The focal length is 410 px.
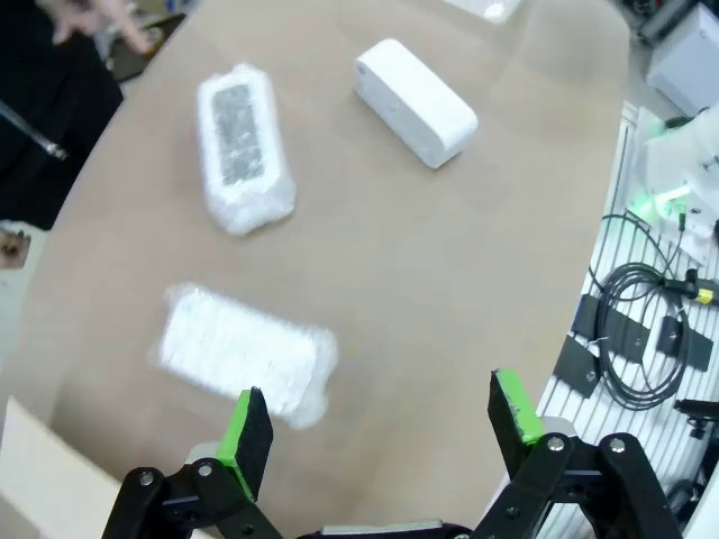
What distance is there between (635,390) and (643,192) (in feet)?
1.104

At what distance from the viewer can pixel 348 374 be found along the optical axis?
1.282 feet

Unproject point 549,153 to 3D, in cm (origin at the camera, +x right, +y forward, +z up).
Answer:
(22.9, 43.3, 14.3)

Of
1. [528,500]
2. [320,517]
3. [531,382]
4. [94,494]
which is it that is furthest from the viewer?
[531,382]

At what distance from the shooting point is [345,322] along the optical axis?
0.398m

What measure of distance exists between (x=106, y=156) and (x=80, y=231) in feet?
0.318

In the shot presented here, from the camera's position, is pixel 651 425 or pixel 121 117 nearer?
pixel 121 117

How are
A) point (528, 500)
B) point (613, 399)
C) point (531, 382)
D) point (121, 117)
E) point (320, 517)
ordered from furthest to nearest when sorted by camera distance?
1. point (613, 399)
2. point (121, 117)
3. point (531, 382)
4. point (320, 517)
5. point (528, 500)

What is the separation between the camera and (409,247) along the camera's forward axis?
16.16 inches

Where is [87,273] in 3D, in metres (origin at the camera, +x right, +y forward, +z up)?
(-0.311, 0.394, 0.000)

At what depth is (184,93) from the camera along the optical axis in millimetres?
430

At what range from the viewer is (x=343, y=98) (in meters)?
0.434

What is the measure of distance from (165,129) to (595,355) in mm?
669

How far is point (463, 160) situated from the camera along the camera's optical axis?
0.427 meters

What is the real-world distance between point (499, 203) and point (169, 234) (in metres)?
0.360

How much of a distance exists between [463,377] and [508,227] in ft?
0.549

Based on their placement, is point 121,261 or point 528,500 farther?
point 121,261

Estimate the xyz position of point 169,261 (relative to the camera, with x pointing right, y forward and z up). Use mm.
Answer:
(-201, 400, 13)

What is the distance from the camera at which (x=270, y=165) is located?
0.366 meters

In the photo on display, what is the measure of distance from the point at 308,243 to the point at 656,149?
1.966 ft

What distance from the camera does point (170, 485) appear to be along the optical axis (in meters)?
0.090

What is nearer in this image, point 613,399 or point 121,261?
point 121,261

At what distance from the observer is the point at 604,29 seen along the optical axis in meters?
0.472
